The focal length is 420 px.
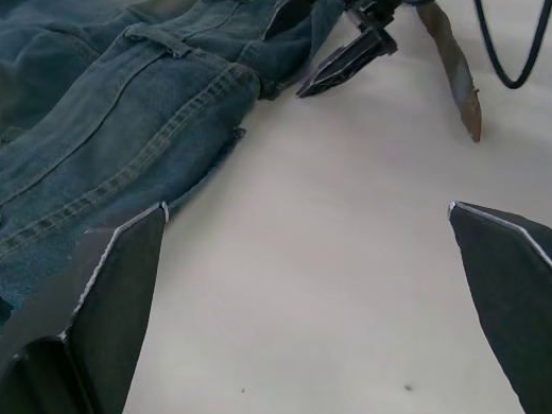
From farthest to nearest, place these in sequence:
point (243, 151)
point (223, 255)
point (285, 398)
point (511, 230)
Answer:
point (243, 151), point (223, 255), point (285, 398), point (511, 230)

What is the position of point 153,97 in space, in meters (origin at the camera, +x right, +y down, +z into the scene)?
(-0.085, -0.076, 0.287)

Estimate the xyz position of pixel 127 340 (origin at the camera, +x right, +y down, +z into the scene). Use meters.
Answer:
(-0.027, 0.025, 0.078)

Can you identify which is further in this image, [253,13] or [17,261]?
[253,13]

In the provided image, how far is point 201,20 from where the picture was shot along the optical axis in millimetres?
405

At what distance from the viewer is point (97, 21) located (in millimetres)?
410

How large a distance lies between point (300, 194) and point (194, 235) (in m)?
0.068

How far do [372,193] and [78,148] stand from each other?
7.58 inches

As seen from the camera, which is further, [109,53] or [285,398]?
[109,53]

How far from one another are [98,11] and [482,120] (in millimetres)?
390

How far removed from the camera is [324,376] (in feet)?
0.601

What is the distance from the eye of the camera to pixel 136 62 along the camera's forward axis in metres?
0.304

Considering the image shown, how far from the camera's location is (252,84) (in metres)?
0.311

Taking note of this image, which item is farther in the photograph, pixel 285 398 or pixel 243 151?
pixel 243 151

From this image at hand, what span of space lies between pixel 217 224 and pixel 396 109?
0.166 m

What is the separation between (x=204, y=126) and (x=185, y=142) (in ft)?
0.060

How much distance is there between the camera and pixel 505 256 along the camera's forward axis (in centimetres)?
8.0

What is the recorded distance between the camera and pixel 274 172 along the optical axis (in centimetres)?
27.1

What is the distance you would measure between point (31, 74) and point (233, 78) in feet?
0.590

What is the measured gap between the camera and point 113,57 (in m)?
0.315

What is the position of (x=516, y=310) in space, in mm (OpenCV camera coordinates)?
(44, 19, 77)

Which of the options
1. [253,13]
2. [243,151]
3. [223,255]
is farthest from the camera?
[253,13]

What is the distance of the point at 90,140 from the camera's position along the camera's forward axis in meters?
0.276
